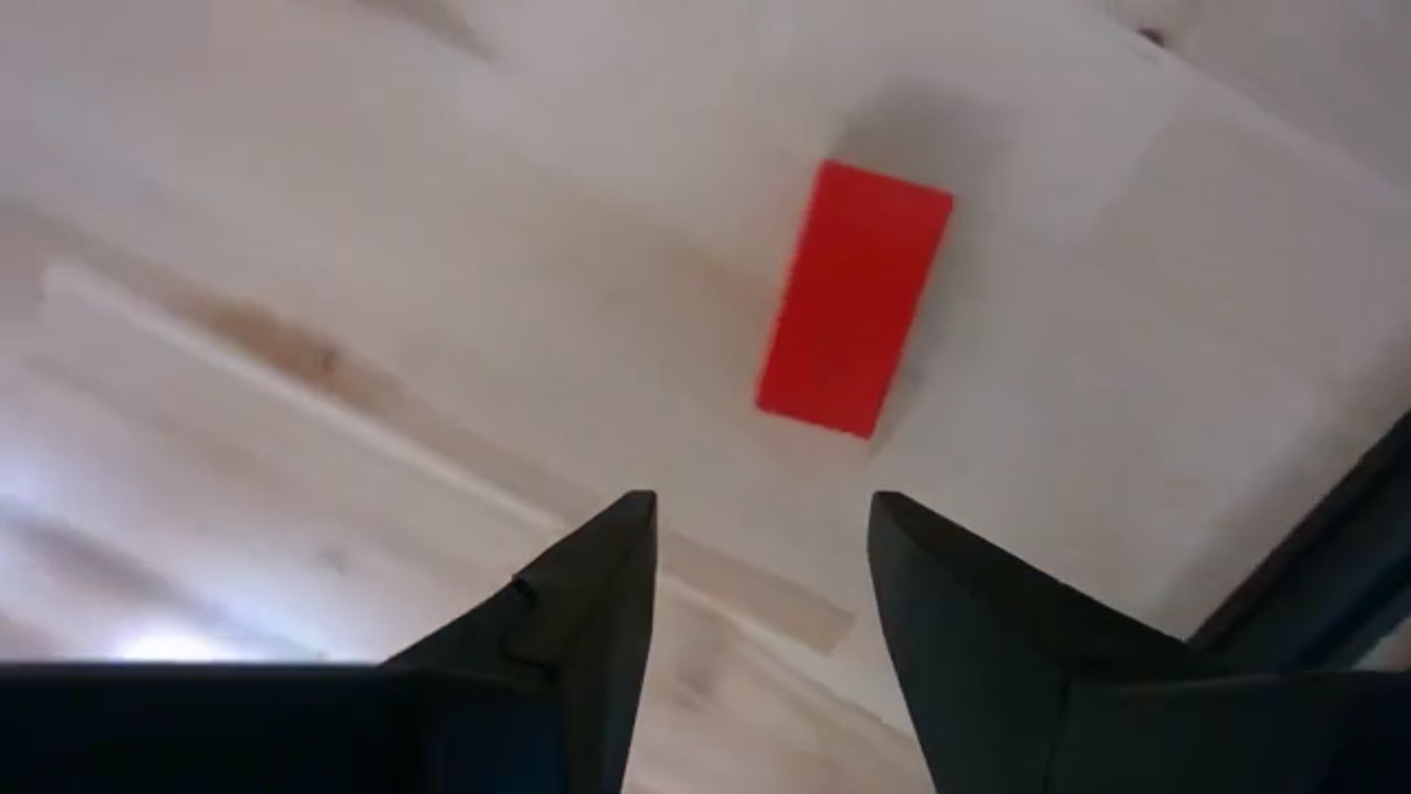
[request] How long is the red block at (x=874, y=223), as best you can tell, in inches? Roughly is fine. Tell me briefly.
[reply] Along its longest axis, the red block at (x=874, y=223) measures 2in.
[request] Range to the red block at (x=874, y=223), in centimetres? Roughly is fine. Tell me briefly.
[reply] The depth of the red block at (x=874, y=223) is 16cm.
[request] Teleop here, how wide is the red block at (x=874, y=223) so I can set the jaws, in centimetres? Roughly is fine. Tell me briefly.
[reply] The red block at (x=874, y=223) is approximately 3cm in width.
